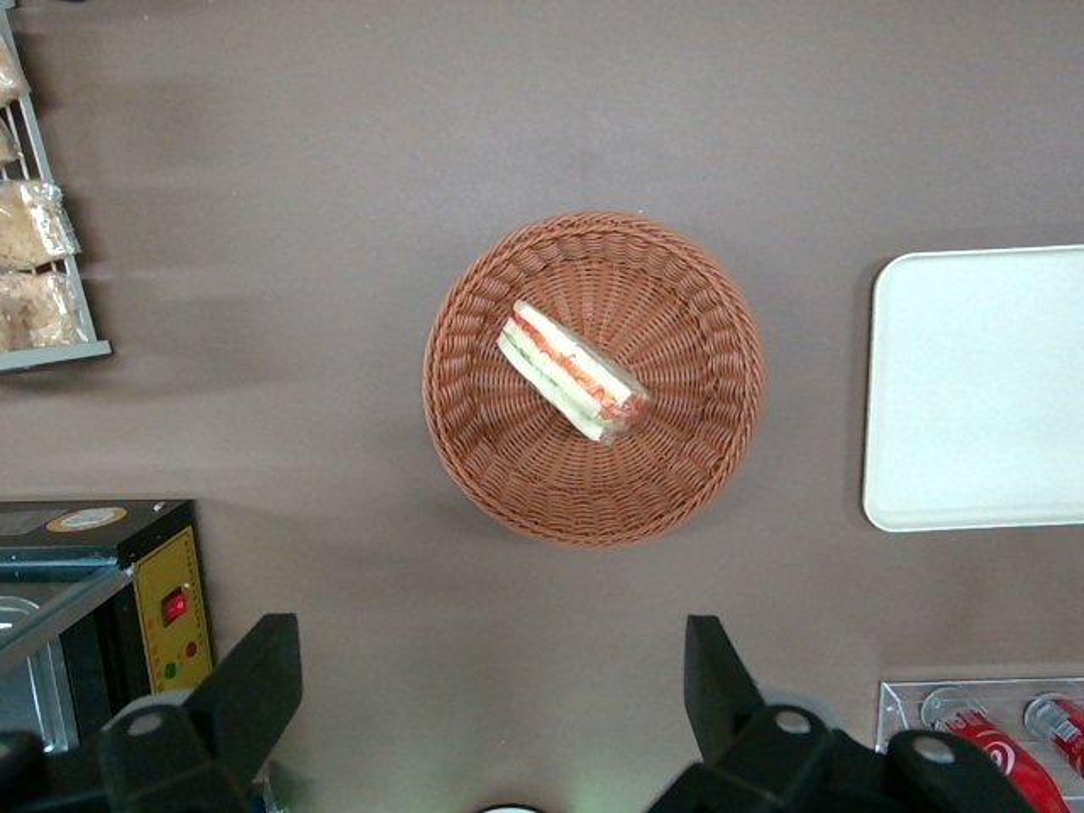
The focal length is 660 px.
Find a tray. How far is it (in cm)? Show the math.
Location: (976, 354)
Endpoints: (973, 251), (973, 527)
Size in pixels = 527 − 251 = 276 px
True size ≈ 26.5 cm
Depth = focal length × true size ÷ size in pixels = 660 × 26.5 ÷ 276 = 63.4 cm
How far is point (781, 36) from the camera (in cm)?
55.7
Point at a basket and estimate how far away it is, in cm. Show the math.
Location: (619, 278)
Endpoints: (424, 379), (761, 379)
Size in pixels = 761 − 424 = 337 px
True size ≈ 28.7 cm
Depth = focal length × true size ÷ size in pixels = 660 × 28.7 ÷ 337 = 56.2 cm
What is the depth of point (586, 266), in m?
0.58
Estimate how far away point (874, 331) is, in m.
0.60
